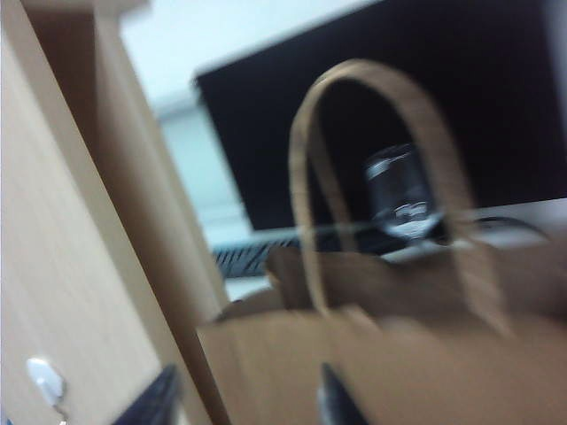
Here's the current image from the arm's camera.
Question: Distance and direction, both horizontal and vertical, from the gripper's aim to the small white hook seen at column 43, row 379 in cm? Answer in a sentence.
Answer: The offset is 15.9 centimeters left and 15.8 centimeters down.

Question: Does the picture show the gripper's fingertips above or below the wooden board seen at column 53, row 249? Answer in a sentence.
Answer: In the picture, the gripper's fingertips are below the wooden board seen at column 53, row 249.

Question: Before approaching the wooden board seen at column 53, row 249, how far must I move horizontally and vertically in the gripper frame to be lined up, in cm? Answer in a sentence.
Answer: To center the wooden board seen at column 53, row 249 on the tool axis, the gripper moves 11.8 centimeters left and 4.7 centimeters down.

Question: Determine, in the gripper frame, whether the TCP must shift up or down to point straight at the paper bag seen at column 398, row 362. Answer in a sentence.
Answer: For pointing at the paper bag seen at column 398, row 362, the required vertical shift in gripper coordinates is down.

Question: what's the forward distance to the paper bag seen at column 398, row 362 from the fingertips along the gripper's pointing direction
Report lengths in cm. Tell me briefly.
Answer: 6.2 centimeters along the approach axis.

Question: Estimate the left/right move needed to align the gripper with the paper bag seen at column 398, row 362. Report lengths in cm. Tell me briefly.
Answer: Maybe 5.8 centimeters right.

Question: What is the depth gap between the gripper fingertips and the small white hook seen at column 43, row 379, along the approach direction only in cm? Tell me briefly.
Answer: Estimated 10.7 centimeters.

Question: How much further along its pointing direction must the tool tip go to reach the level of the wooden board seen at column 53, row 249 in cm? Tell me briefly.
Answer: 10.8 centimeters or so.

